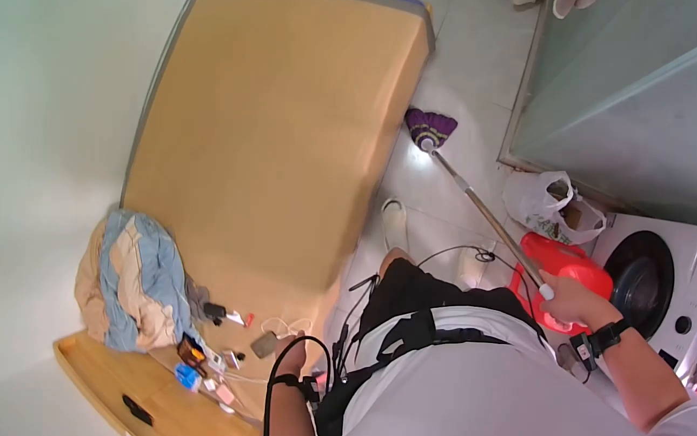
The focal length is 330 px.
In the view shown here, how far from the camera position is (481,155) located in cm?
131.1

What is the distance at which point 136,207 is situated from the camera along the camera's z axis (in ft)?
4.369

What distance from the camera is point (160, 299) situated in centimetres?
116.3

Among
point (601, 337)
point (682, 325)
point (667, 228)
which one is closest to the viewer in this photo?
point (601, 337)

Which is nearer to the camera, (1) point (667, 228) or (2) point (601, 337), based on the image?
(2) point (601, 337)

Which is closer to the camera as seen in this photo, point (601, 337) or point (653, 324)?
point (601, 337)

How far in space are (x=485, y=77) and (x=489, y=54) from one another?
0.366ft

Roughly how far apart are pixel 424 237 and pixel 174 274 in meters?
1.085

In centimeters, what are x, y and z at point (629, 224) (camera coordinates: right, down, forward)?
(106.8, 2.6, 93.8)

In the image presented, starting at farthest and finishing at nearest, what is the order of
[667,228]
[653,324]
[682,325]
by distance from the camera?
[667,228]
[653,324]
[682,325]

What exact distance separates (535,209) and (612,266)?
406mm

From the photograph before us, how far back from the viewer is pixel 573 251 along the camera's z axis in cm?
115.1

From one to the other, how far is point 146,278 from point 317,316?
2.346 feet

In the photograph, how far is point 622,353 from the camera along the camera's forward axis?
32.5 cm

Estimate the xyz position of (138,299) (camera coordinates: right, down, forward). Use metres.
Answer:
(-0.859, 0.318, 1.111)

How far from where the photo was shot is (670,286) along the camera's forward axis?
1.988 ft

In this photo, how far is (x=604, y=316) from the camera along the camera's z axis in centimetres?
39.0

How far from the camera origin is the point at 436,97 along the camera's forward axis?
1.324 metres

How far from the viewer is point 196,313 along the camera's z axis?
124.5cm

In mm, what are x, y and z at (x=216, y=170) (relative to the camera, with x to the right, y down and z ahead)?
(-496, -171, 1165)

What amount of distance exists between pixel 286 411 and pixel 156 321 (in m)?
0.953

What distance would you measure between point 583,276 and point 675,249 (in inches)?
13.31
